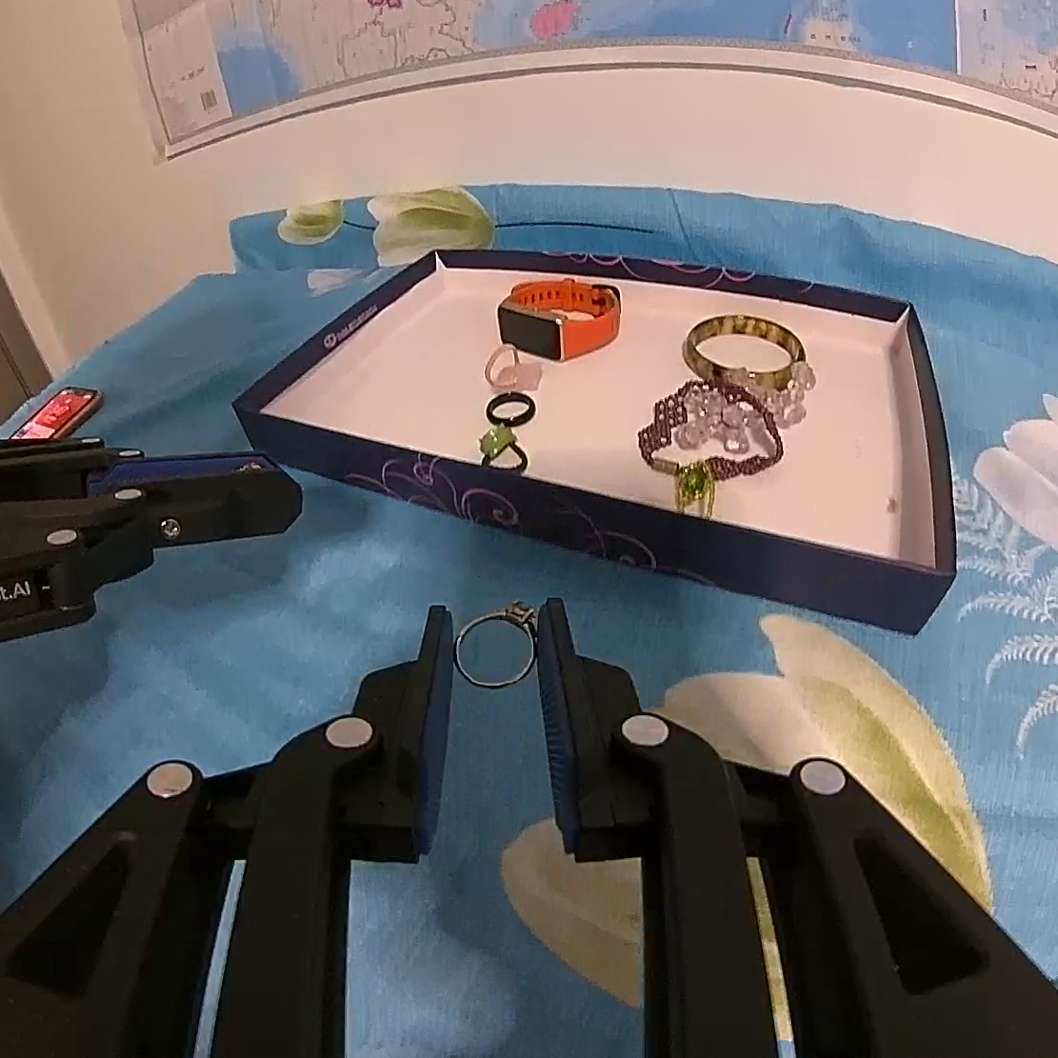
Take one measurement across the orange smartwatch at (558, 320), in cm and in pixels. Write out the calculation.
Physical size: about 6.3 cm
Opposite edges: (498, 320), (619, 320)
Size in the image = 619 - 498 = 121 px
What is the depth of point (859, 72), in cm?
24.6
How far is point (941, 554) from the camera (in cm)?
14.1
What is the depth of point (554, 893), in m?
0.119
